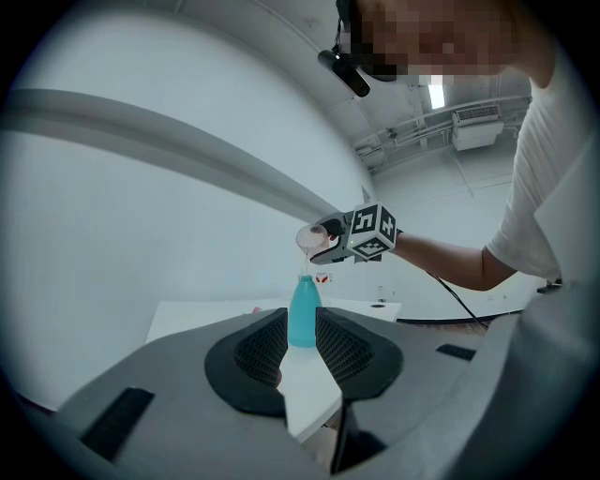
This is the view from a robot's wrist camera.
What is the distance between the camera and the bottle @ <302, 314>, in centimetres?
26 cm
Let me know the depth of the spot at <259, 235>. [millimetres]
811 mm
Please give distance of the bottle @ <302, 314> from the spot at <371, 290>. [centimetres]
209 cm
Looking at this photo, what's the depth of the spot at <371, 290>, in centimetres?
195 cm
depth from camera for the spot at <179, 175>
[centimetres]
52 cm
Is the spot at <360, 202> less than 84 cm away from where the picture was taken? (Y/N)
N
